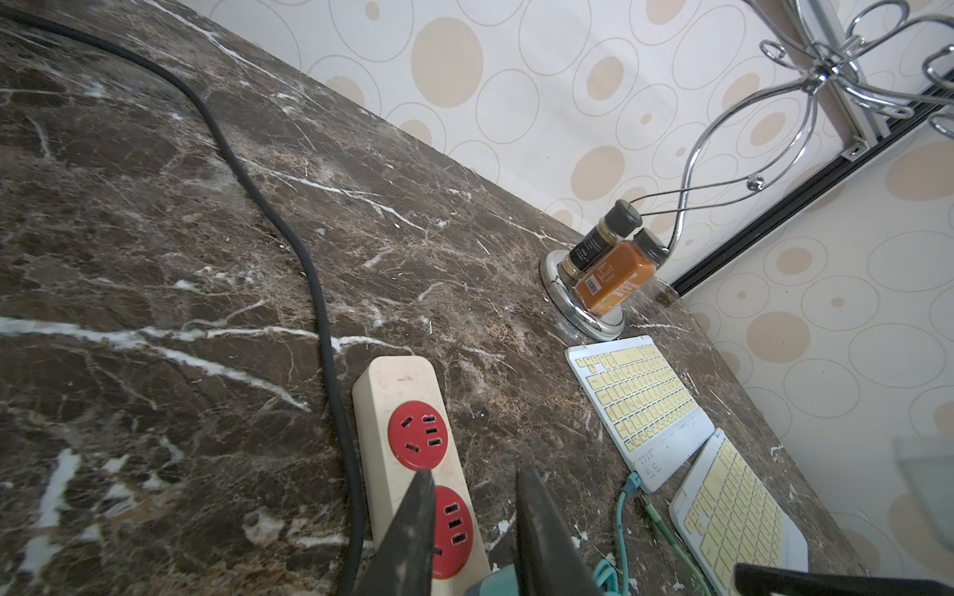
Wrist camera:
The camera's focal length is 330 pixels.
Does aligning the hand with the cream power strip involve moving right?
No
Along the direction of approach, how far does the cream power strip lie ahead of the tips? Answer in millimetres. Answer in a sentence.
Along where the gripper points, the separation between its tips and the cream power strip is 68 millimetres.
